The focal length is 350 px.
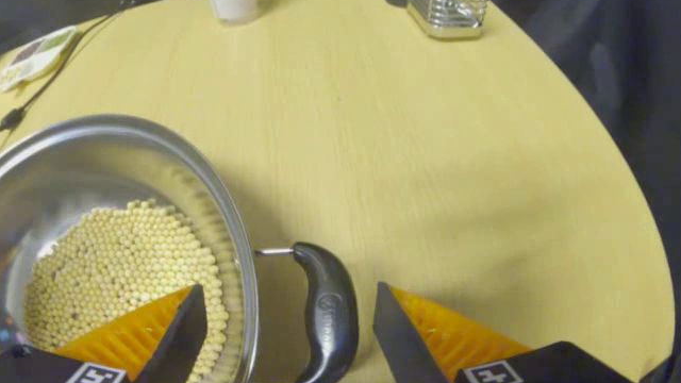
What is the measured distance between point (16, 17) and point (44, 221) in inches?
24.40

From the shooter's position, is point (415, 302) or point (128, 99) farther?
point (128, 99)

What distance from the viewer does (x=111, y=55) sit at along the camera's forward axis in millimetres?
370

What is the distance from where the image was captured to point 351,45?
1.138 ft

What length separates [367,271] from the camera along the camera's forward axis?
8.52 inches

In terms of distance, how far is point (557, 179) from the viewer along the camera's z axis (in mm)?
246

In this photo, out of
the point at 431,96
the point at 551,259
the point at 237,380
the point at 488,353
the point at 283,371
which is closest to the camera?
the point at 488,353

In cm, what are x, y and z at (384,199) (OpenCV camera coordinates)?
(3.2, 0.7, 24.5)

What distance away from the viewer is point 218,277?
21.0cm

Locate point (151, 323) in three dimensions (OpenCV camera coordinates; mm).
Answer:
(-66, 58, 104)

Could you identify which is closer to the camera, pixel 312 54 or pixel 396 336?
pixel 396 336

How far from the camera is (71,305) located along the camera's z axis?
7.36 inches

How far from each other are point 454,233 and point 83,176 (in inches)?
10.98

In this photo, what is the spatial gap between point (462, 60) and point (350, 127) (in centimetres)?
16.3

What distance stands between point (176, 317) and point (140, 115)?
276 mm

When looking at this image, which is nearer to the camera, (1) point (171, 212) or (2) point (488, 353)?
(2) point (488, 353)

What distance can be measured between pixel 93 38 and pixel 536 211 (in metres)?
0.657

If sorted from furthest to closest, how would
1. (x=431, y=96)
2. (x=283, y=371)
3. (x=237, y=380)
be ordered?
(x=431, y=96), (x=283, y=371), (x=237, y=380)

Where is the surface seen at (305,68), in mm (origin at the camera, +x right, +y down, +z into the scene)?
(-33, -140, 326)

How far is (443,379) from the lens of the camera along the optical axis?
83 mm

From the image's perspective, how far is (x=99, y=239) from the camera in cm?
22.0

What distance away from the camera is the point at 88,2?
1.394 ft

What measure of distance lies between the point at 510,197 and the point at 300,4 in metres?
0.385
